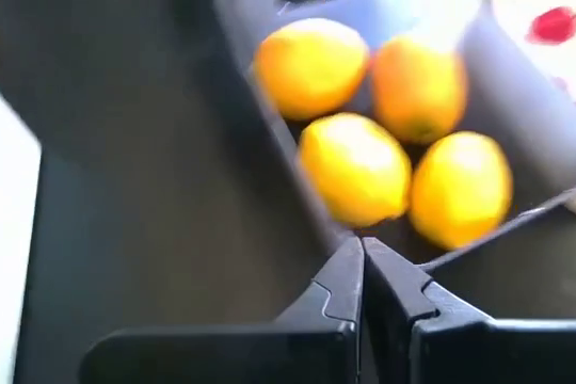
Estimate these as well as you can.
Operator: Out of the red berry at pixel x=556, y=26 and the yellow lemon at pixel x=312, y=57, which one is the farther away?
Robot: red berry
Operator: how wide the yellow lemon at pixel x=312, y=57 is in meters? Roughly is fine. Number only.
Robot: 0.07
